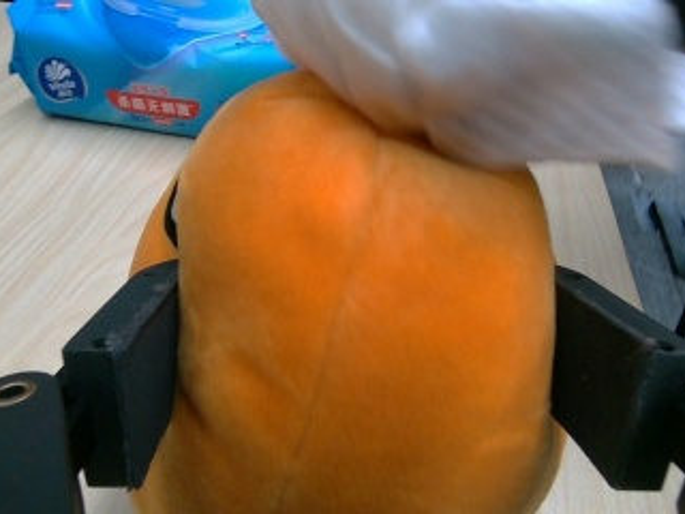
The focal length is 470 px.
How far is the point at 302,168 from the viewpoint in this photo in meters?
0.068

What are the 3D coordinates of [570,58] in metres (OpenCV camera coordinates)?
(0.030, -0.027, 0.064)

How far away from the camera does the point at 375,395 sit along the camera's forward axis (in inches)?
2.63

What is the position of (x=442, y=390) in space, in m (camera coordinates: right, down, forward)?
(0.014, 0.019, 0.067)

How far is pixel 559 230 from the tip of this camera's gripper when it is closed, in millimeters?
190

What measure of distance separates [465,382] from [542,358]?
0.016m

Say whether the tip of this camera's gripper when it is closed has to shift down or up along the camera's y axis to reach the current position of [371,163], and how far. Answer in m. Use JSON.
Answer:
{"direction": "up", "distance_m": 0.021}

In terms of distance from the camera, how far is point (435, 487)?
0.069 metres

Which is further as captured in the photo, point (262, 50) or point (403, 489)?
point (262, 50)

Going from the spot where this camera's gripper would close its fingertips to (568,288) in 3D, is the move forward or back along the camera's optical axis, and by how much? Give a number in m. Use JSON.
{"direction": "back", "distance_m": 0.028}

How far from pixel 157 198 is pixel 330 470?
0.223 m

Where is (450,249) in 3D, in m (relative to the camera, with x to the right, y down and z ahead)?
(0.015, -0.001, 0.068)

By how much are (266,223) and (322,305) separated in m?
0.014

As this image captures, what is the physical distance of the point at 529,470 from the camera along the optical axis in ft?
0.250

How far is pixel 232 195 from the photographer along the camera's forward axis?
0.069m

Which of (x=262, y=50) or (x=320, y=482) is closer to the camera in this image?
(x=320, y=482)

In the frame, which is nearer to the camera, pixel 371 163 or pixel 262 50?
pixel 371 163

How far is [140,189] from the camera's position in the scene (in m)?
0.260

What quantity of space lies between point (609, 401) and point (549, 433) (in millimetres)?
12

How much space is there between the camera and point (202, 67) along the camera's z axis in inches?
10.20

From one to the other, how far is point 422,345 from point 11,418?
0.054m

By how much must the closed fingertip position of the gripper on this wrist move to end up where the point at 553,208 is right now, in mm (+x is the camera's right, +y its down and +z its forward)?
(118, -35, 161)

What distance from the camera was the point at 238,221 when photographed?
2.70 inches

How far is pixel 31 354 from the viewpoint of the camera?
184mm
